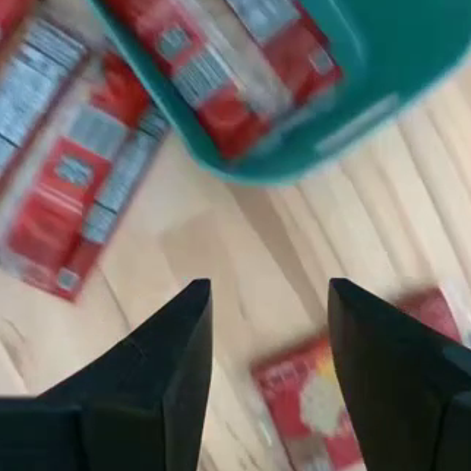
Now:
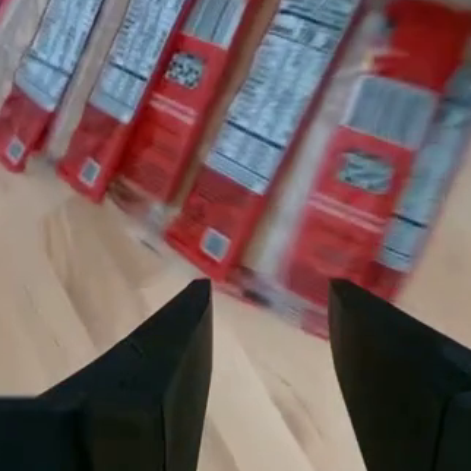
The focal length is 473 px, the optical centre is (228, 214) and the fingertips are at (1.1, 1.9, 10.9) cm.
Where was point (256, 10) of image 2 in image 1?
[6, 39]
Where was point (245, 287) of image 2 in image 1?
out of view
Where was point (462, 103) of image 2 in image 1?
[148, 133]
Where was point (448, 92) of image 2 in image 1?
[140, 125]
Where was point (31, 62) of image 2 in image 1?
out of view
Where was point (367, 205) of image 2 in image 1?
[75, 195]
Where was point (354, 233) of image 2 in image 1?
[64, 213]
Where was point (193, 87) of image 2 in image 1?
out of view
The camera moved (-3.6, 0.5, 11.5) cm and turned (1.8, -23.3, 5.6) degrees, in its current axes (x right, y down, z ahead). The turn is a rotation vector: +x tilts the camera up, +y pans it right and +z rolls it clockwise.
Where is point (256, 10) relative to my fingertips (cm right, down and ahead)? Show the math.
Match in image 1: (6, 39)
Lens distortion: small
Corrected for the turn = (6, 39) rotated by (-1.8, 23.3, -5.6) degrees = (200, 83)
Parallax in y = 83 - 10 = 73 px
Pixels from centre = 83 - 214 = -131 px
Depth = (focal length * move down - pixels from centre * move ahead) / parallax = (473 * 0.5 - (-131) * 11.5) / 73 = (236.5 - (-1506.5)) / 73 = 1743 / 73 = 23.9 cm
Right of the camera = (x - centre x) * depth / focal length = (256 - 228) * 23.9 / 473 = 1.4 cm
Down from the camera = (y - centre y) * depth / focal length = (10 - 214) * 23.9 / 473 = -10.3 cm
Offset = (right, down, depth) - fingertips = (1.4, -10.3, 23.9) - (1.1, 1.9, 10.9) = (0.3, -12.2, 13.0) cm
Between the fingers? no
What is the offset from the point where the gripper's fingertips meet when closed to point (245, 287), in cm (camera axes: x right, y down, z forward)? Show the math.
Match in image 1: out of view, so can't triangulate
Depth ≈ 26.0 cm
Right of the camera = (x - centre x) * depth / focal length = (245 - 228) * 26.0 / 473 = 0.9 cm
Down from the camera = (y - centre y) * depth / focal length = (287 - 214) * 26.0 / 473 = 4.0 cm
Offset = (right, down, depth) - fingertips = (0.9, 4.0, 26.0) - (1.1, 1.9, 10.9) = (-0.2, 2.1, 15.1) cm
Between the fingers? no
